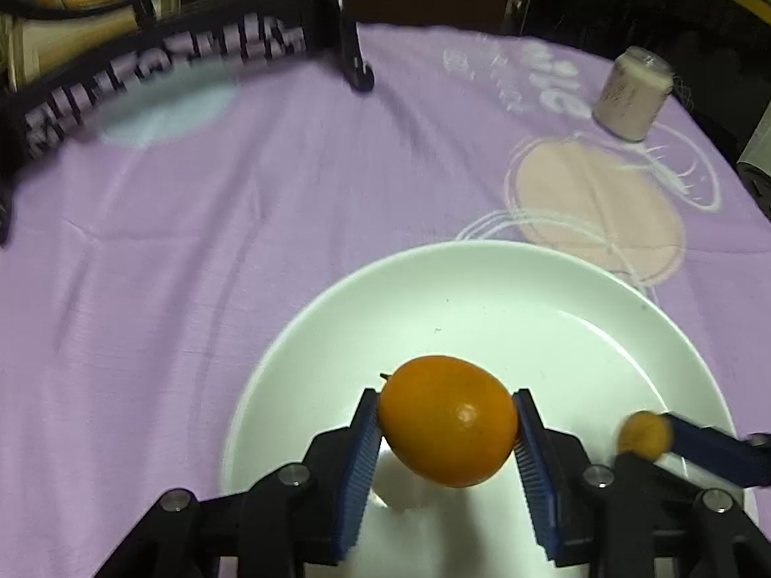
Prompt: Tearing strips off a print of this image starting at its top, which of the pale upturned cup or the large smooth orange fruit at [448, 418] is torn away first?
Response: the pale upturned cup

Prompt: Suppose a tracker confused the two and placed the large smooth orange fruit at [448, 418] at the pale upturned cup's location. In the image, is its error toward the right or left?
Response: right

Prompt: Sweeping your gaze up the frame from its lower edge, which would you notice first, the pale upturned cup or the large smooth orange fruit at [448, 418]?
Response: the large smooth orange fruit

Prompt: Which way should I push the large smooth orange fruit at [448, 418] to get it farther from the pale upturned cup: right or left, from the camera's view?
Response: left

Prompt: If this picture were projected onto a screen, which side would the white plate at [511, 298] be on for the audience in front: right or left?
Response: right

